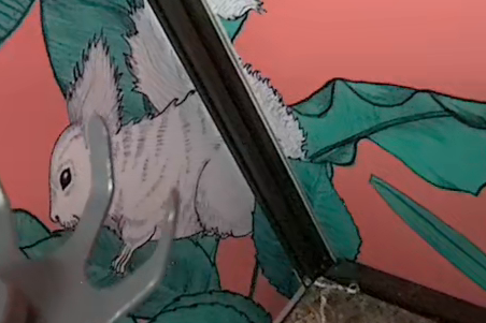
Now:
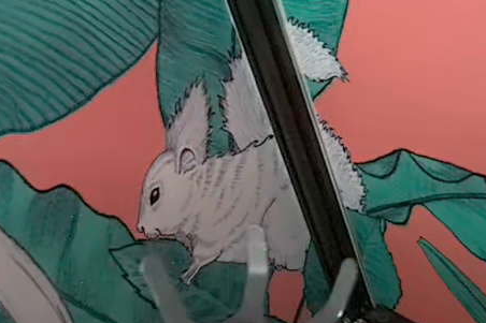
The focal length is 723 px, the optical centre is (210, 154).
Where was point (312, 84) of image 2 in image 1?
[227, 23]
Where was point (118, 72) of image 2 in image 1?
out of view
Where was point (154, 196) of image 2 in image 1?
[64, 179]
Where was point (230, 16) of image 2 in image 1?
out of view
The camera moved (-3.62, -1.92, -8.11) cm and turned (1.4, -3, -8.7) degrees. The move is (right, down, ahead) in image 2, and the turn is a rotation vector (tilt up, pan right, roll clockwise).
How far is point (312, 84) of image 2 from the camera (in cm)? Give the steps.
Same point in image 1: (227, 23)
Lens distortion: small, but non-square pixels can throw off triangulation
Depth ≈ 67.6 cm
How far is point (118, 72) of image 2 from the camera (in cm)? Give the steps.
Same point in image 1: out of view, so can't triangulate
Depth ≈ 60.8 cm
